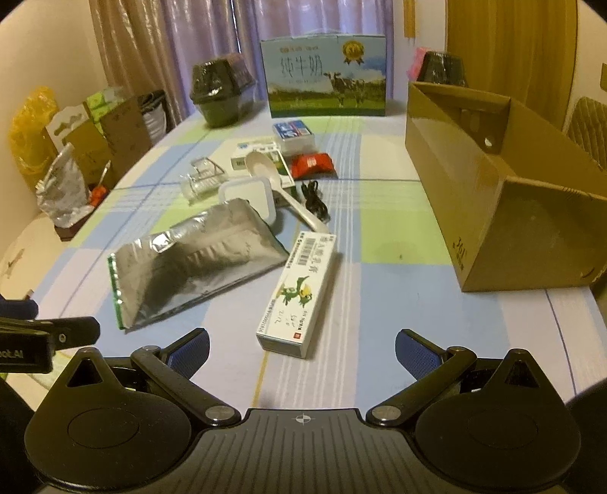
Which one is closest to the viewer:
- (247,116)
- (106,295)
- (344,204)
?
(106,295)

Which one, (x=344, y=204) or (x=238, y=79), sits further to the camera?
(x=238, y=79)

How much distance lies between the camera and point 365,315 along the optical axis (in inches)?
9.86

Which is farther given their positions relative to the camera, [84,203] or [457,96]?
[84,203]

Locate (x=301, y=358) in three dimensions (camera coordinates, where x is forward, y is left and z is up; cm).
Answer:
(22.6, 0.2, -7.9)

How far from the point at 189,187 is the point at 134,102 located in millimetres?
1192

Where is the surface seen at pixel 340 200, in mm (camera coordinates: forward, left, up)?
(376, -49, 83)

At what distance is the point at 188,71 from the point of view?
1.30 m

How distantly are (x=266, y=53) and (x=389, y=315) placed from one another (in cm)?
59.3

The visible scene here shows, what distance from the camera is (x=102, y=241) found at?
1.215 ft

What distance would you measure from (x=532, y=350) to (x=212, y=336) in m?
0.31

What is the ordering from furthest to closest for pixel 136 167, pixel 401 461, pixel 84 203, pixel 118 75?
pixel 118 75
pixel 84 203
pixel 136 167
pixel 401 461

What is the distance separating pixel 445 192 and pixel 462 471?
30.7 cm

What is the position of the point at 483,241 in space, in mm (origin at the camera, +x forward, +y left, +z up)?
(204, -151, 18)

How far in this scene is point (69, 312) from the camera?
10.74 inches

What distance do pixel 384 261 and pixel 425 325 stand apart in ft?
0.28

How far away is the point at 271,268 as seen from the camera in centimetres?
29.9

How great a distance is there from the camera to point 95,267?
1.080ft

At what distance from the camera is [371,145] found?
48.6cm

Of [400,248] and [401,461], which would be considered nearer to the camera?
[401,461]

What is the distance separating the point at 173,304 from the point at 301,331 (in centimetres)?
13.6

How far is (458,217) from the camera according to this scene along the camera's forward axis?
25.6 cm

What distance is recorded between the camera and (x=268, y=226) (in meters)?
0.31
